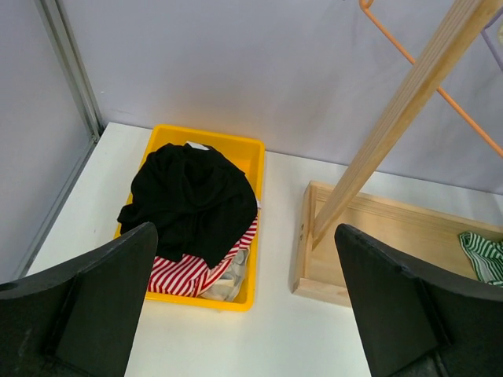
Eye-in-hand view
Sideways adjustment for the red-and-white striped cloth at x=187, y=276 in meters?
0.10 metres to the left
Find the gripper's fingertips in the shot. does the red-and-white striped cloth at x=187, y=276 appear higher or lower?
lower
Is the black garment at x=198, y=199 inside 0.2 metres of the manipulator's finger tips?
no
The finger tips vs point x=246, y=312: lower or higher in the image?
higher
